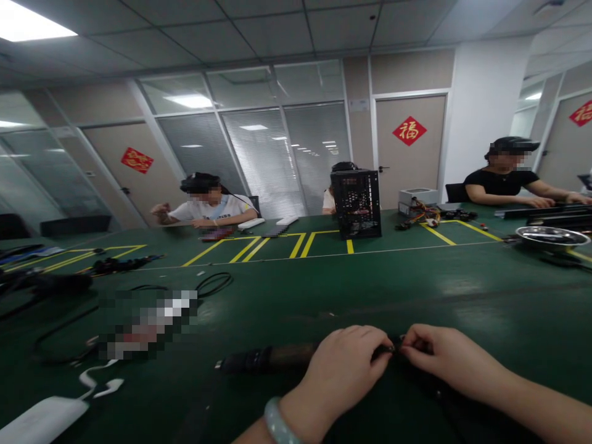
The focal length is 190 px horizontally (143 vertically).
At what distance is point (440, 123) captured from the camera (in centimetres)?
210.1

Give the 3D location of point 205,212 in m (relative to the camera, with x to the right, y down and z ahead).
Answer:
(-0.618, -0.089, 1.570)

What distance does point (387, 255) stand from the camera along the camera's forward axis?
590 millimetres

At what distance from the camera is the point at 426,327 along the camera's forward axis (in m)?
0.249

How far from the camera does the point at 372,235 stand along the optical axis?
744mm

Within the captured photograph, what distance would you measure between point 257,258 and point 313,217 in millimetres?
588

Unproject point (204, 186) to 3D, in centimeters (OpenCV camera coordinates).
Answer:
(-57.1, -31.2, 143.6)

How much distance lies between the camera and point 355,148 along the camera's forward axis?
246.4 centimetres

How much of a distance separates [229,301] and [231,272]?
0.147 m

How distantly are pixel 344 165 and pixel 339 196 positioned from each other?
0.689 m

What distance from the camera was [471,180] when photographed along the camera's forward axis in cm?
103.9

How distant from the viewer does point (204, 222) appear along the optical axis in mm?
1341

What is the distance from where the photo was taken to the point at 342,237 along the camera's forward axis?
780 millimetres

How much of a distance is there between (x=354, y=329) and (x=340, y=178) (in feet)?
1.890

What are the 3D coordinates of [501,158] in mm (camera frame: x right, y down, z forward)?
(1287, -544, 926)

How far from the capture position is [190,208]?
1.571 meters

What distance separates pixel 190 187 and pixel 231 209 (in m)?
0.299
